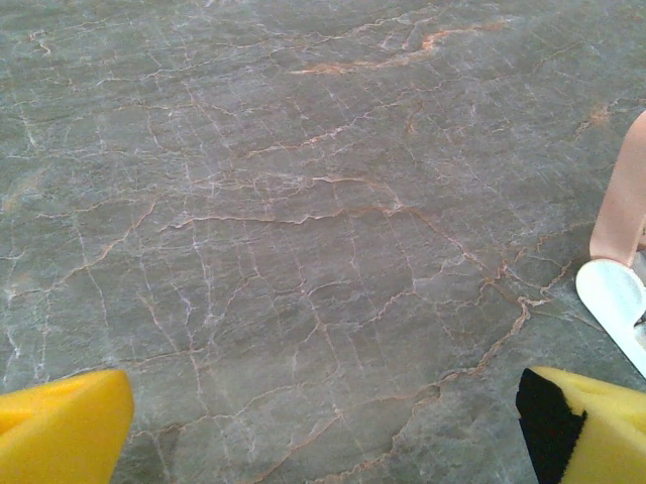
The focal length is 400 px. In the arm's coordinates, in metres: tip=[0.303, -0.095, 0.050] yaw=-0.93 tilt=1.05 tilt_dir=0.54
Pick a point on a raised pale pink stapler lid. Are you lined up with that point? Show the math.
Raised pale pink stapler lid: pixel (621, 202)
Going straight down, the gripper lands at: (303, 421)
Error right in the image ≈ 0.109 m
Error up in the image ≈ 0.067 m
Image right, in the arm's axes = (cos(yaw), sin(yaw)) = (cos(-0.93), sin(-0.93)) = (0.598, -0.802)
Image up, in the arm's axes = (-sin(yaw), cos(yaw)) = (0.802, 0.598)
Move = error right × image right + error up × image up = 0.109 × (0.598, -0.802) + 0.067 × (0.802, 0.598) = (0.119, -0.047) m
Goal = tip + move = (0.303, -0.095) + (0.119, -0.047) = (0.422, -0.142) m
Distance to move = √(0.119² + (-0.047)²) = 0.128 m
Lined up (within 0.02 m)? 0.128 ≥ 0.02, so no
